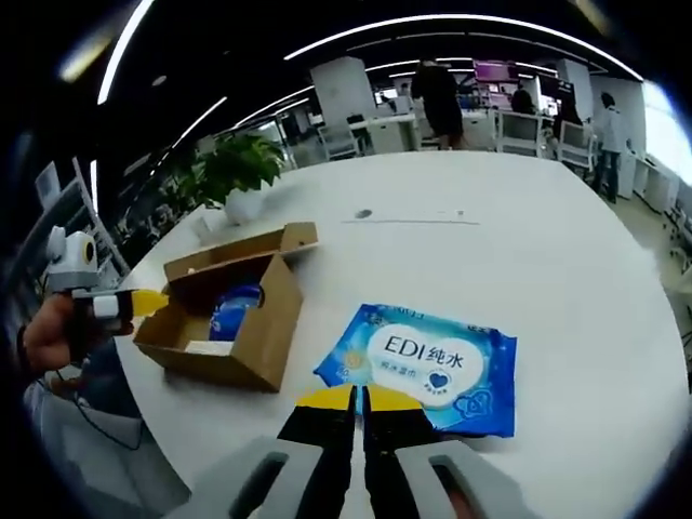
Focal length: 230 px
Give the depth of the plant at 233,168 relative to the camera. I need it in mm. I'd estimate 558 mm.
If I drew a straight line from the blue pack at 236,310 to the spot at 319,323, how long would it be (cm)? ~11 cm
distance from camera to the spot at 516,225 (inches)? Maybe 14 in.
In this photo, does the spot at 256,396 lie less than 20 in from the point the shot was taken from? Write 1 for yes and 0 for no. 1
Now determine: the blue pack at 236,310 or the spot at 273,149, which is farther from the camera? That would be the spot at 273,149.
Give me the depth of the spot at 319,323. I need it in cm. About 30 cm.
